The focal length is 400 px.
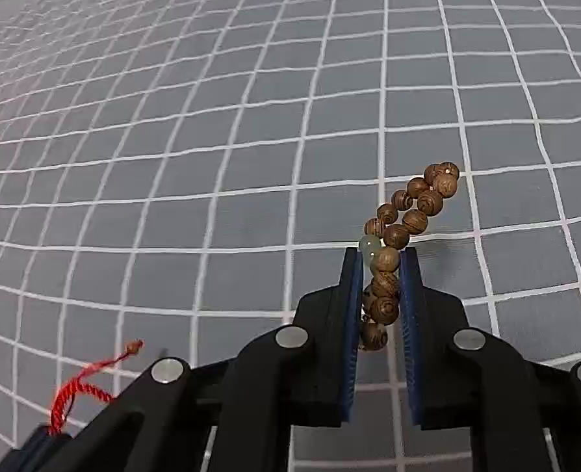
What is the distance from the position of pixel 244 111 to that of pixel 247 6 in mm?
161

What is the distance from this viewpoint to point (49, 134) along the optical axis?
12.93 inches

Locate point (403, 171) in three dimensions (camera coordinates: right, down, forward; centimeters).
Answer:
(6.4, -3.6, 21.8)

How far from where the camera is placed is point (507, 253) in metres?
0.181

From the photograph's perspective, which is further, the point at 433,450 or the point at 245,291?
the point at 245,291

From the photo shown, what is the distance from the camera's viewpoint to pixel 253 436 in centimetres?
5.9

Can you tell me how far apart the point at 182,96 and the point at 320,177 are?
148 millimetres

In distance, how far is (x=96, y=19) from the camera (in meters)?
0.434

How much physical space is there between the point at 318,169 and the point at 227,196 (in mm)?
58

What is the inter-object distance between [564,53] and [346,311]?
0.922 feet

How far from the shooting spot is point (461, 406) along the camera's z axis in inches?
2.56

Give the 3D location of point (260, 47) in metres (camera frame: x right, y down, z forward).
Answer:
(-0.031, -0.156, 0.311)

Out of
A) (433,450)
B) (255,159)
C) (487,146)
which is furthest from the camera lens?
(255,159)

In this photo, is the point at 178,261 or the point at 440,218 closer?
the point at 440,218

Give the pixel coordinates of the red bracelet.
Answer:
(82, 383)

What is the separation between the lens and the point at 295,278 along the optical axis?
0.677 feet

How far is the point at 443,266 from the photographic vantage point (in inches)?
7.41

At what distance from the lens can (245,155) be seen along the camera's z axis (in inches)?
9.96

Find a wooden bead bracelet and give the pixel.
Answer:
(405, 214)
